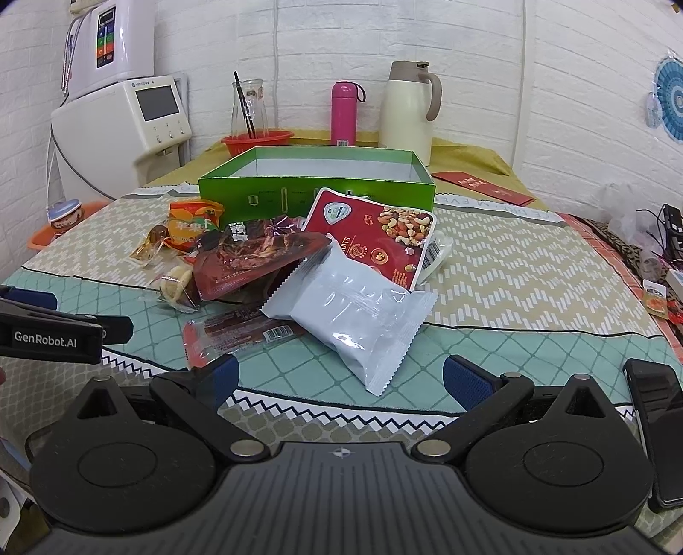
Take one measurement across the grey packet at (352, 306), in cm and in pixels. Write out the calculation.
Physical size ≈ 9.6 cm
Edge pixels: (299, 266), (408, 348)
Apparent size = sqrt((408 - 299)^2 + (348 - 266)^2) = 136 px
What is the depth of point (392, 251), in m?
0.26
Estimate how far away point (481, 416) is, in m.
0.07
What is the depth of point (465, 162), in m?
0.75
